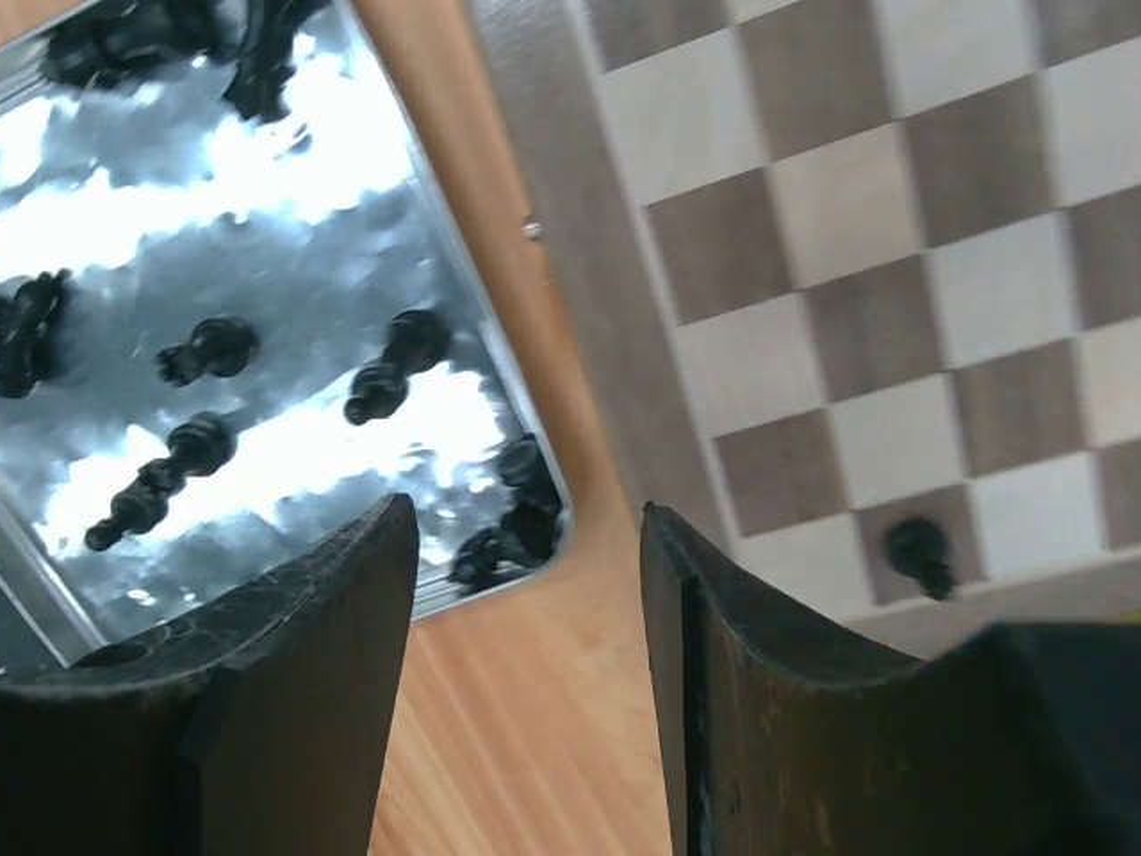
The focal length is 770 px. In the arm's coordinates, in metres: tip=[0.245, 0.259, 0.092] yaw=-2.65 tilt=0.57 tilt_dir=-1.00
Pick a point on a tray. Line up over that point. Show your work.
Tray: pixel (204, 213)
Going straight down, the gripper lands at: (553, 402)
Gap right in the image ≈ -0.096 m
Gap up in the image ≈ 0.055 m
Image right, in the arm's axes = (cos(yaw), sin(yaw)) = (cos(-2.65), sin(-2.65)) = (-0.882, -0.472)
Image up, in the arm's axes = (-sin(yaw), cos(yaw)) = (0.472, -0.882)
Move = gap right × image right + gap up × image up = -0.096 × (-0.882, -0.472) + 0.055 × (0.472, -0.882) = (0.111, -0.003) m
New position = tip + move = (0.245, 0.259) + (0.111, -0.003) = (0.356, 0.256) m
Length of the move = √(0.111² + (-0.003)²) = 0.111 m
Lined up already (within 0.02 m)? 0.111 ≥ 0.02, so no
